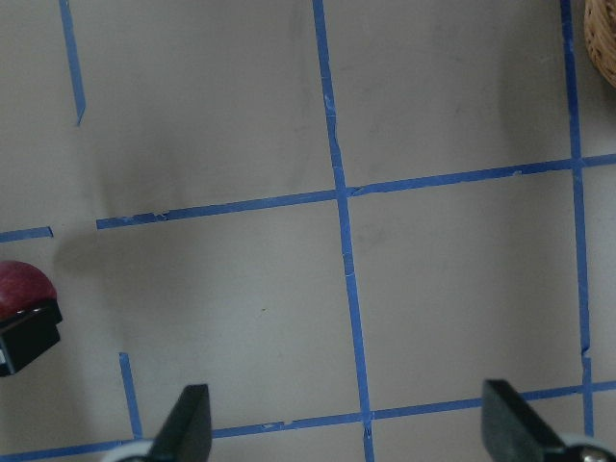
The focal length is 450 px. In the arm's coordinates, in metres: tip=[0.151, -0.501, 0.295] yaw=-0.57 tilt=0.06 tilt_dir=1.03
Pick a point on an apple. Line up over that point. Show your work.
Apple: pixel (24, 284)
Going straight down, the gripper lands at: (323, 272)
Error right in the picture: about -0.258 m
Error up in the picture: about 0.007 m (as if seen from straight overhead; perspective puts the point's pixel below the landing spot)
Picture right, in the arm's axes = (cos(yaw), sin(yaw)) = (cos(-0.57), sin(-0.57)) = (0.842, -0.540)
Picture up, in the arm's axes = (-sin(yaw), cos(yaw)) = (0.540, 0.842)
Move = error right * picture right + error up * picture up = -0.258 * (0.842, -0.540) + 0.007 * (0.540, 0.842) = (-0.213, 0.145) m
Target = tip + move = (0.151, -0.501) + (-0.213, 0.145) = (-0.062, -0.356) m
Length of the move = sqrt((-0.213)^2 + 0.145^2) = 0.258 m
Already lined up (within 0.02 m)? 0.258 >= 0.02, so no
